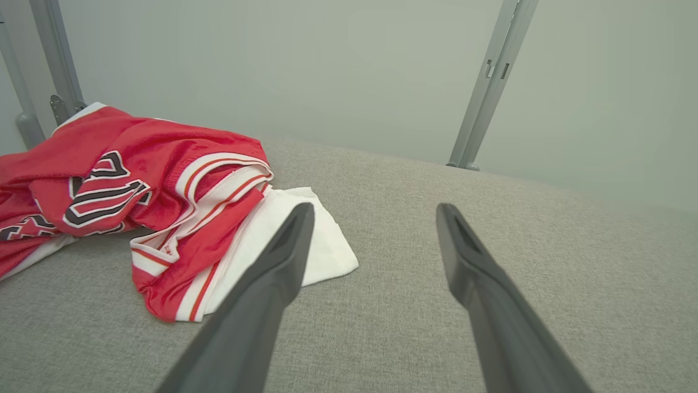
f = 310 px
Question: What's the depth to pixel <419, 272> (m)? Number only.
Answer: 0.257

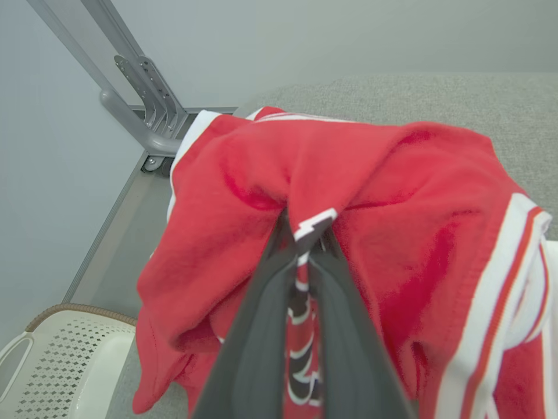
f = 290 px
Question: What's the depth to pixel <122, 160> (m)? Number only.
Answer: 0.610

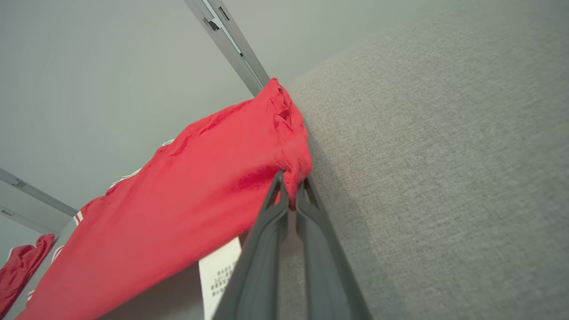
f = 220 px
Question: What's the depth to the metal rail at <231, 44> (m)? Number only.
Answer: 0.554

